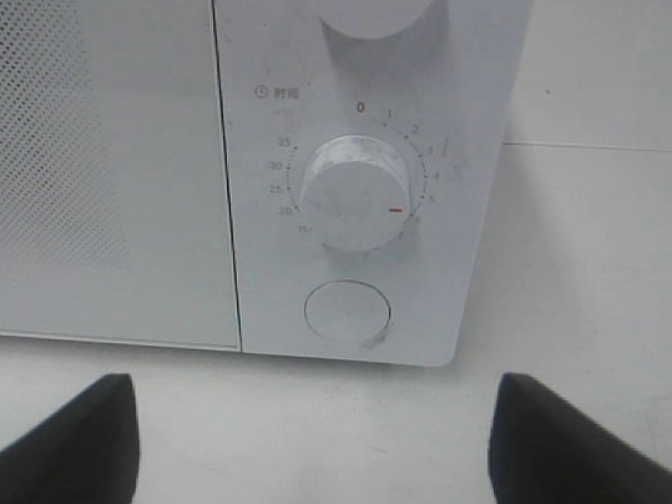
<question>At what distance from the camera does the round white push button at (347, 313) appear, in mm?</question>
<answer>259 mm.</answer>
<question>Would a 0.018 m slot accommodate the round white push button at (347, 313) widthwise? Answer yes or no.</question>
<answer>No.</answer>
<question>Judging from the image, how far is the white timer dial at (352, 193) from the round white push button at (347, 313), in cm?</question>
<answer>7.0 cm.</answer>
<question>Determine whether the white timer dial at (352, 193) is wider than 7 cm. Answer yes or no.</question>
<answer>No.</answer>
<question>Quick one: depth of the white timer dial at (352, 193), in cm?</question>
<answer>20.4 cm.</answer>
